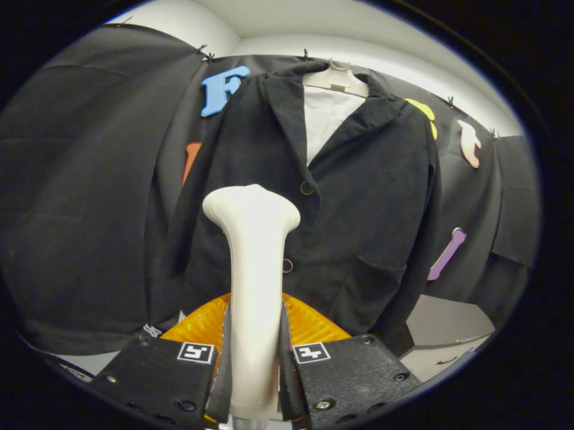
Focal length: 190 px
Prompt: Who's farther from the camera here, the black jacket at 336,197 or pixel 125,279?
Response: Of the two, the black jacket at 336,197 and pixel 125,279, the farther is pixel 125,279.

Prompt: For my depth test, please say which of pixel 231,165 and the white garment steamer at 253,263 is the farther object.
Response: Of pixel 231,165 and the white garment steamer at 253,263, the one sitting further away is pixel 231,165.

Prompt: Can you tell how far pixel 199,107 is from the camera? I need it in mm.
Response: The range from the camera to pixel 199,107 is 638 mm.

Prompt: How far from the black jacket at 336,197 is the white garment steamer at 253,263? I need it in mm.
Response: The real-world distance between the white garment steamer at 253,263 and the black jacket at 336,197 is approximately 168 mm.

